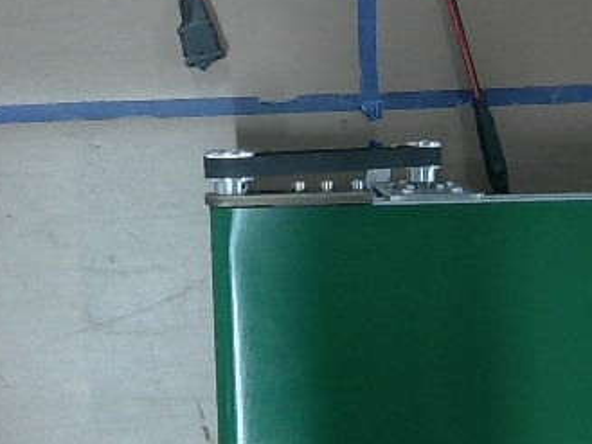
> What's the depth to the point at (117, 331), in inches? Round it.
19 inches.
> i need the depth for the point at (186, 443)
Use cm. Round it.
50 centimetres.
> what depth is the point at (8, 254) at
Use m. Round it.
0.48 metres.
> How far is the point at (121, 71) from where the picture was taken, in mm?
464 millimetres.
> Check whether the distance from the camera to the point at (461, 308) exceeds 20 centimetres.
Yes.
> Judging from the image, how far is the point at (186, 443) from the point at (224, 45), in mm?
236 millimetres.
